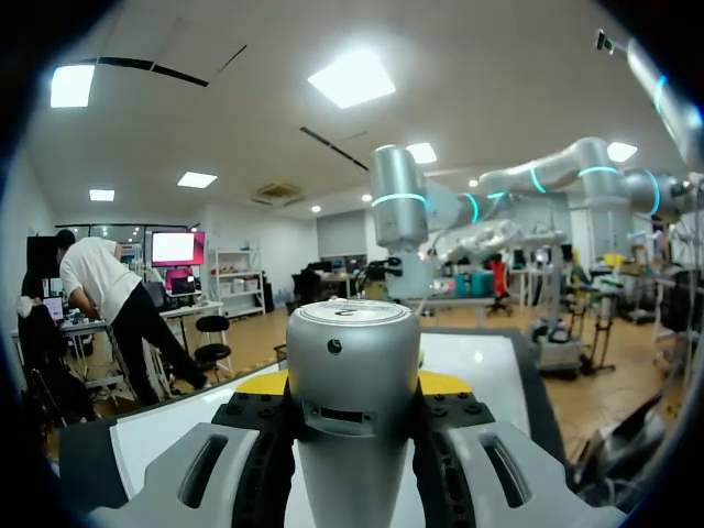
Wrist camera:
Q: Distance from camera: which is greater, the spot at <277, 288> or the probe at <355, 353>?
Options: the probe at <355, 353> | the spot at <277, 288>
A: the spot at <277, 288>
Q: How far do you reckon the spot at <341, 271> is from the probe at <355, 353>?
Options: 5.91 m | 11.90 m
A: 5.91 m
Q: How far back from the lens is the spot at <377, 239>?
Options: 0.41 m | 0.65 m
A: 0.41 m
